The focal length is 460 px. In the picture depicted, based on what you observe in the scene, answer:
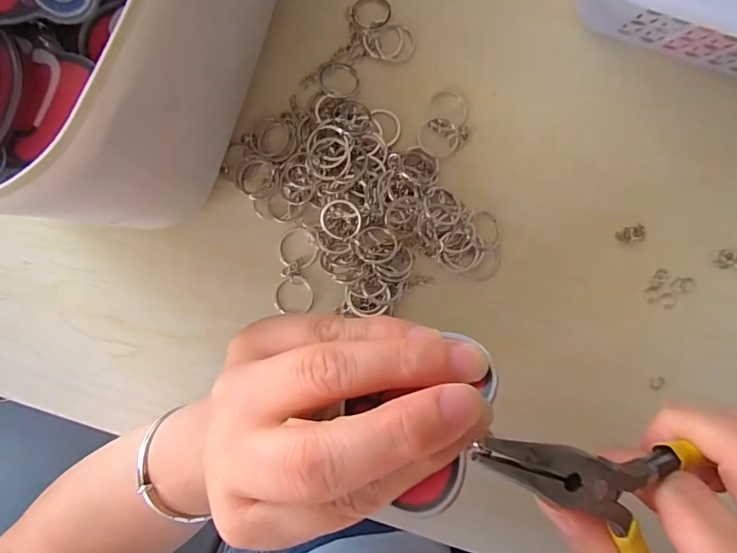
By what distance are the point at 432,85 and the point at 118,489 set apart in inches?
11.38

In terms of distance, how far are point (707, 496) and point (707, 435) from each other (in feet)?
0.061

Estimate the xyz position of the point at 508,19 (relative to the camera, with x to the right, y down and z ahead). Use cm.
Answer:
(8.3, -15.5, 27.8)

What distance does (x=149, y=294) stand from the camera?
0.278 metres

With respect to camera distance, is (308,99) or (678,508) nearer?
(678,508)

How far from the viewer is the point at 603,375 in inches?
10.70

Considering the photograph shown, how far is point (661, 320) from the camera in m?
0.275

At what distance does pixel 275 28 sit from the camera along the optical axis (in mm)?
265

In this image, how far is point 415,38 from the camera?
277mm

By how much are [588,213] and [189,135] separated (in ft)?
0.733

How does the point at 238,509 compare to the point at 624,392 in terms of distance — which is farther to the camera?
the point at 624,392

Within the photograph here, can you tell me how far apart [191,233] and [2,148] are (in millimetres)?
138

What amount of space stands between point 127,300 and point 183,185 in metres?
0.100

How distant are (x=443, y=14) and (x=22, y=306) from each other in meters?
0.323

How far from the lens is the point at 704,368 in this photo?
0.275 m

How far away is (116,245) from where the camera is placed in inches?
10.79

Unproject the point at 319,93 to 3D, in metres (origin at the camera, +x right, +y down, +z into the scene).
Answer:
(-0.030, -0.111, 0.275)

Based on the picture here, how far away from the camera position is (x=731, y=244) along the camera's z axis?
0.274 m

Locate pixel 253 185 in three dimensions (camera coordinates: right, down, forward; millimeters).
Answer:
(-71, -56, 275)

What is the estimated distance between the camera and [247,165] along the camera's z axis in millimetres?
274

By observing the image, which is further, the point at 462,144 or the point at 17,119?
the point at 462,144
